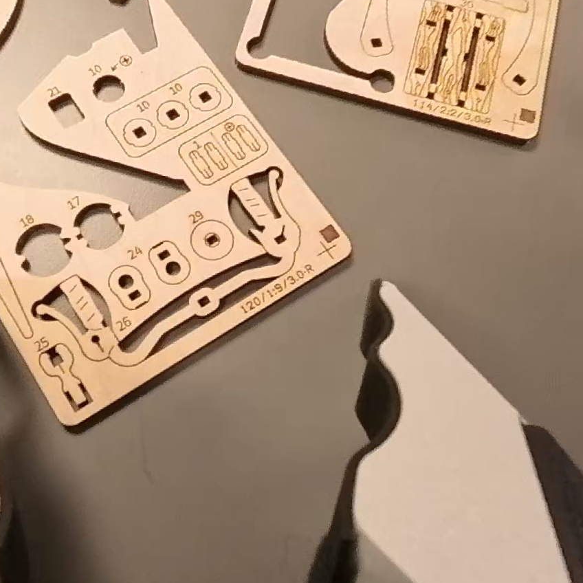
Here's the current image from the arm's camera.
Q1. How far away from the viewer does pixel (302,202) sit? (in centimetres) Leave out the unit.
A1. 15.9

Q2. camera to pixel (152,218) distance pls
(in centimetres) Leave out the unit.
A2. 14.9

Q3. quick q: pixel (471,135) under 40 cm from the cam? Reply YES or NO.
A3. YES.

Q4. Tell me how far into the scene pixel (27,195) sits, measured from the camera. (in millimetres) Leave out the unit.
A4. 143

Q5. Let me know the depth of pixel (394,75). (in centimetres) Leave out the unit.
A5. 18.0

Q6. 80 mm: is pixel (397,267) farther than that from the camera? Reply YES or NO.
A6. YES.

